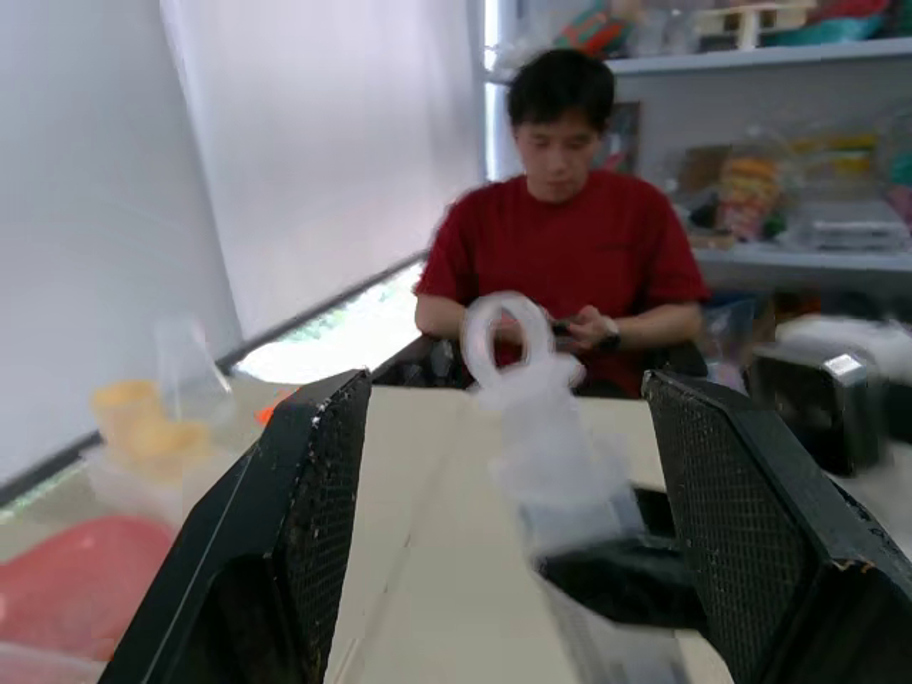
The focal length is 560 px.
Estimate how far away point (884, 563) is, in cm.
5.8
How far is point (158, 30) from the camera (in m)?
0.813
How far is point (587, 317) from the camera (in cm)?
91.5
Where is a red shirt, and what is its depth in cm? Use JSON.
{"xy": [609, 250], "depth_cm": 95.9}
